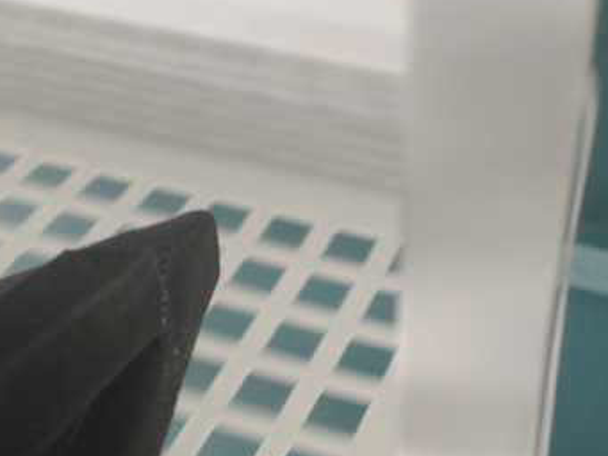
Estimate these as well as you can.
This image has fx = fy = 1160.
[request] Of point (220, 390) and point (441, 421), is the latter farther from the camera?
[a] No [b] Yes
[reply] a
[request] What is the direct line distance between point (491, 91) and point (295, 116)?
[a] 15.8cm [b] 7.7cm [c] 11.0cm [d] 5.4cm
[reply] a
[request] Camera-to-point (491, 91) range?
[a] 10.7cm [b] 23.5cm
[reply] a
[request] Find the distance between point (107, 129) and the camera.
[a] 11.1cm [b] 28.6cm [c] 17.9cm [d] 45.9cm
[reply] b
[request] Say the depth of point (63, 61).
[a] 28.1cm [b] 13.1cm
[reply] a
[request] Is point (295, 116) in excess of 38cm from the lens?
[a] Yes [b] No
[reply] b
